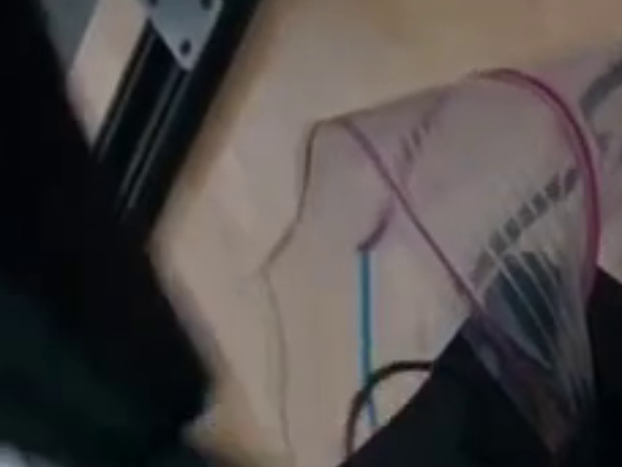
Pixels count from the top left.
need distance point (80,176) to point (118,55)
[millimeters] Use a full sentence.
The direct distance between point (80,176) and point (118,55) works out to 545 mm.
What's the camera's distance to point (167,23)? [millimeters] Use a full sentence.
Measured from the camera, point (167,23) is 531 mm away.
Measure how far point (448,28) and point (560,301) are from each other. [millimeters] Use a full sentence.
The actual distance between point (448,28) and point (560,301) is close to 314 mm.
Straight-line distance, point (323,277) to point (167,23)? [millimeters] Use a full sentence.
Measured in 3D, the distance from point (323,277) to point (167,23) is 189 mm.
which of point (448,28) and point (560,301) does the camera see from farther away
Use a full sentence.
Of the pair point (448,28) and point (560,301), the one farther out is point (448,28).
